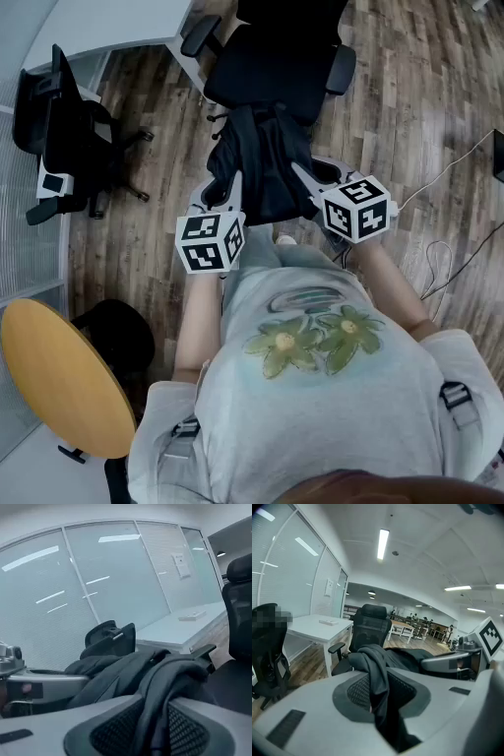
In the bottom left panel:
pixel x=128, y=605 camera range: 165 centimetres
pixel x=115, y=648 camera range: 89 centimetres
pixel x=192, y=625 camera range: 93 centimetres
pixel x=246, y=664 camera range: 59 centimetres
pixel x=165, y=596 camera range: 189 centimetres
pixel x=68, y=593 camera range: 139 centimetres
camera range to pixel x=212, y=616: 90 centimetres
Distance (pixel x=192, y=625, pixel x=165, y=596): 109 centimetres
